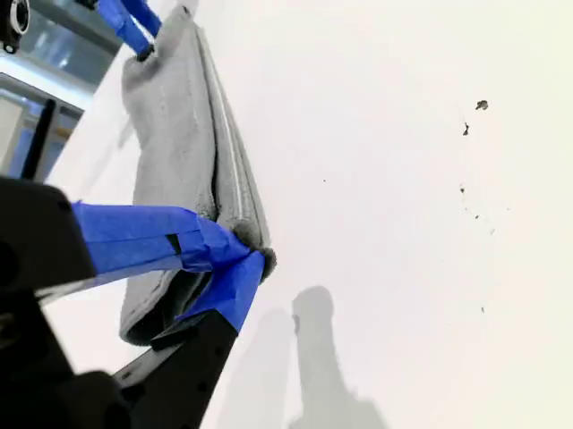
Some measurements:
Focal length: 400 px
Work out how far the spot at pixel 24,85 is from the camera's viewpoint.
Approximately 227.3 cm.
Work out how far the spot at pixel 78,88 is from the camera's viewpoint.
Approximately 240.7 cm.
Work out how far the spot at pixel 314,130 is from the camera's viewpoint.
Approximately 18.5 cm.
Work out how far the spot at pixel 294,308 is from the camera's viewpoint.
Approximately 15.8 cm.
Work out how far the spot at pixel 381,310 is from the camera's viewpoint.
Approximately 12.8 cm.
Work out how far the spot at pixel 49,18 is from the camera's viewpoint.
Approximately 225.0 cm.
